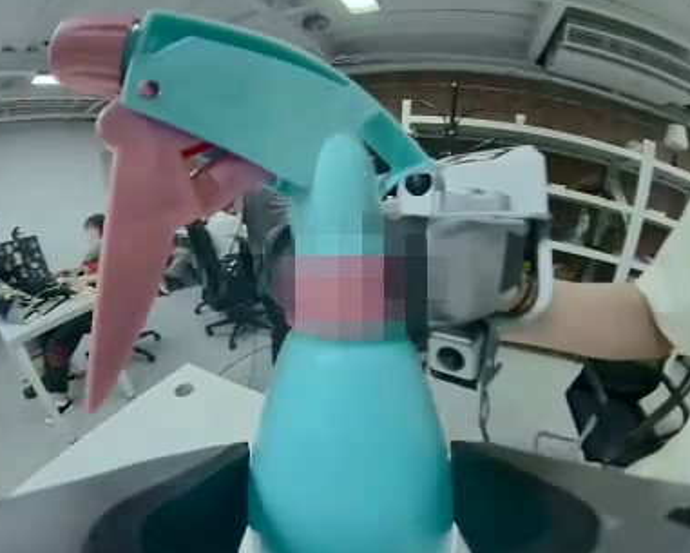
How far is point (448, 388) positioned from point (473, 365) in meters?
1.950

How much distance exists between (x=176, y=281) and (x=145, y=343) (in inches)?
60.61

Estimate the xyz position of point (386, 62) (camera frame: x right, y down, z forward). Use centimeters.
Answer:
(42.5, -226.1, 253.0)

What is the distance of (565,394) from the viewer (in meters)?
1.122

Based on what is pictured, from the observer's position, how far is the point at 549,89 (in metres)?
2.113

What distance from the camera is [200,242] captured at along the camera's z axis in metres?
1.936

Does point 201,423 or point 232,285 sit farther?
point 232,285

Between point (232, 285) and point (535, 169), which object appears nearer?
point (535, 169)

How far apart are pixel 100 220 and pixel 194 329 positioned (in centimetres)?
129.2

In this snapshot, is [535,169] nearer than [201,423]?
Yes

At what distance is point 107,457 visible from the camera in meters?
0.403

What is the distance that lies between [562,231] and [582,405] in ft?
5.857

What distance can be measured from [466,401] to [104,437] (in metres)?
1.942

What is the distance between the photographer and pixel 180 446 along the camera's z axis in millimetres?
474

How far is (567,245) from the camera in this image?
1.945 m

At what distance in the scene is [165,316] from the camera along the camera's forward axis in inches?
105.68

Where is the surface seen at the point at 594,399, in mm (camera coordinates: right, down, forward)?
(1243, 571, 978)

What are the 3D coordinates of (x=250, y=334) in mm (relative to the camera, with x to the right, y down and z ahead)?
(-868, 521, 2391)

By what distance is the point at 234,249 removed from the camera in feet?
9.109

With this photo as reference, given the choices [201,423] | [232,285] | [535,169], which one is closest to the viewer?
[535,169]

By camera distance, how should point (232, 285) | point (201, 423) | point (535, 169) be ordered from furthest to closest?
point (232, 285) → point (201, 423) → point (535, 169)

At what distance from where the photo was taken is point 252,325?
2.549m

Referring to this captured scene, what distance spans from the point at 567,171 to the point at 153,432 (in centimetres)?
339.1
